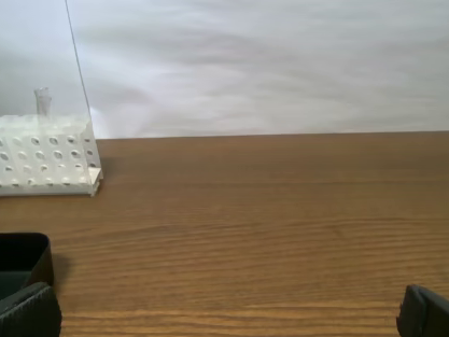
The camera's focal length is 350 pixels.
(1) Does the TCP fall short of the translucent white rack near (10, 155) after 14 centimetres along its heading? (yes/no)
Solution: yes
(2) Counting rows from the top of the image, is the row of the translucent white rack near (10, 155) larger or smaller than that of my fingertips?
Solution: smaller
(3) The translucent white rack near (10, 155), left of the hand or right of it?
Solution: left
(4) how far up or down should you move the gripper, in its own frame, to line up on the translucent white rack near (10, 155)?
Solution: down by 9.0 centimetres
